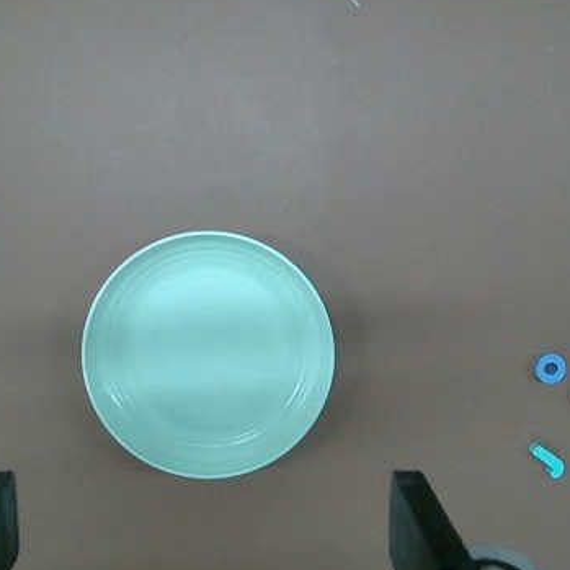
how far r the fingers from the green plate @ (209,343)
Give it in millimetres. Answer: The green plate @ (209,343) sits 353 millimetres from the gripper's fingertips.
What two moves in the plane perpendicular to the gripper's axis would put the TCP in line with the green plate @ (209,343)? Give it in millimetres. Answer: To line the gripper up with the green plate @ (209,343) in its own frame, it should move 19 millimetres to the left and 48 millimetres down.
